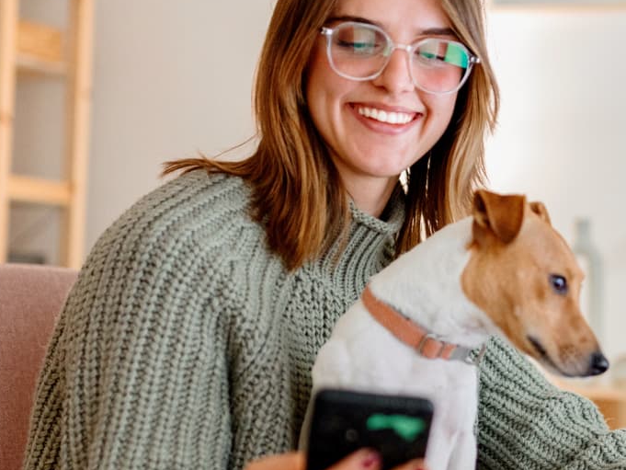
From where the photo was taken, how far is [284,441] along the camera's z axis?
1120mm

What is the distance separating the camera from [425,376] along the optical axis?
3.06ft

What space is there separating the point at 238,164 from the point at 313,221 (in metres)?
0.13

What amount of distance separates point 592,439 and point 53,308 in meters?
0.69

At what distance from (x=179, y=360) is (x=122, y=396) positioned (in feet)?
0.19

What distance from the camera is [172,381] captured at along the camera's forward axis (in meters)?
1.06

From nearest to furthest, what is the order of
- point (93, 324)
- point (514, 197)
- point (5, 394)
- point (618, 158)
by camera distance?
1. point (514, 197)
2. point (93, 324)
3. point (5, 394)
4. point (618, 158)

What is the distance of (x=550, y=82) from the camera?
110 inches

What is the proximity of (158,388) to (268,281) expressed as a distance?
0.56ft

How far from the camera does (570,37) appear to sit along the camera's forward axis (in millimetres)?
2765

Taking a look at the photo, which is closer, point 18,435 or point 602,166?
point 18,435

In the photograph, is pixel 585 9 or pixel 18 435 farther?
pixel 585 9

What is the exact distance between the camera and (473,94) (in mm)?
1298

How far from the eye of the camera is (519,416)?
130cm

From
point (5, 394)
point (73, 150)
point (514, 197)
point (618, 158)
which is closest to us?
point (514, 197)

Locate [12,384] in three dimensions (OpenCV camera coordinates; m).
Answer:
(-0.36, 0.18, 1.44)

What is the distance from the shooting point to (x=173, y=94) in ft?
10.9

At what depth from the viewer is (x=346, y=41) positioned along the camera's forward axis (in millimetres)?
1190

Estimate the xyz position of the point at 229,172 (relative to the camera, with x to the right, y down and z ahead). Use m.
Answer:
(-0.09, -0.07, 1.26)

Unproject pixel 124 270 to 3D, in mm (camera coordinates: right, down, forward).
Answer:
(-174, 34, 1113)

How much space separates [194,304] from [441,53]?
14.4 inches

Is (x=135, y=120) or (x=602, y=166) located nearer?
(x=602, y=166)

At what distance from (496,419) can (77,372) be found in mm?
476
